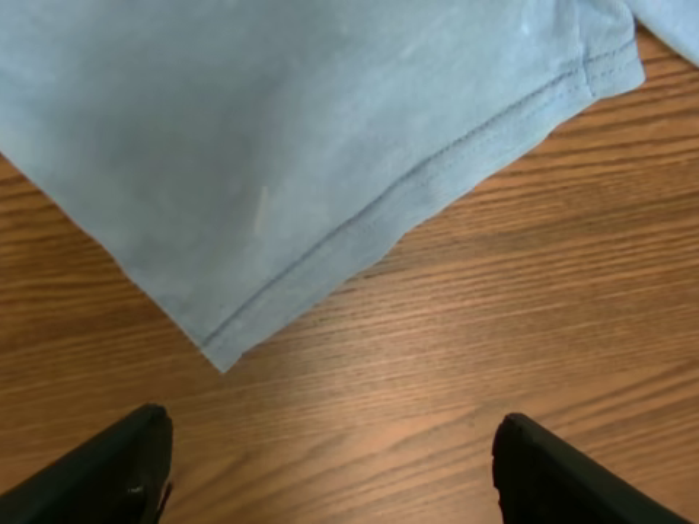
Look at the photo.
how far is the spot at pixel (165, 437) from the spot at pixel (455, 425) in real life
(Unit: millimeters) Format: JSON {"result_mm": 179}
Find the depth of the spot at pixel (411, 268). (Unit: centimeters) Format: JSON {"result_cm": 20.0}
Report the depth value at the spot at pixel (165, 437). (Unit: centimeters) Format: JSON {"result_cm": 9.3}
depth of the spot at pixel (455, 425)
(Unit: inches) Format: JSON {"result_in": 9.5}
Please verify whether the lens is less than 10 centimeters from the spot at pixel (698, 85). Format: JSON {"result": false}
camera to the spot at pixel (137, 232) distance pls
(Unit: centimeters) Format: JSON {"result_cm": 17.8}
